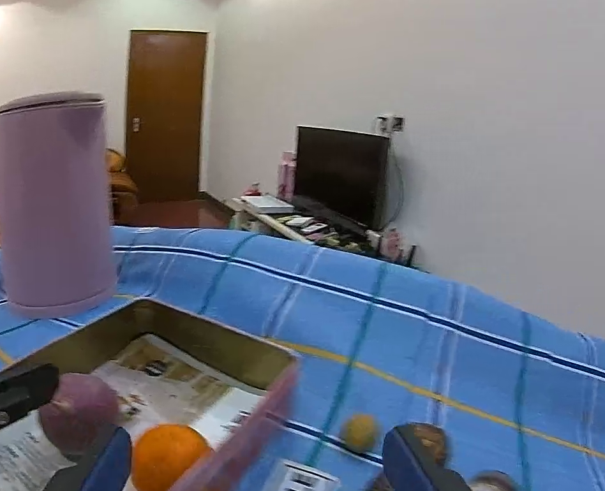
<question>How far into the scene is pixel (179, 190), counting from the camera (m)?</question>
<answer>Approximately 4.32 metres</answer>
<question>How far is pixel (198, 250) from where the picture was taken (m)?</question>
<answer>Approximately 0.43 metres</answer>
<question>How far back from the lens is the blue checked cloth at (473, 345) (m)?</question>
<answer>Approximately 0.32 metres</answer>
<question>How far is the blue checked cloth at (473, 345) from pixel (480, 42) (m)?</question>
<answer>Approximately 1.49 metres</answer>
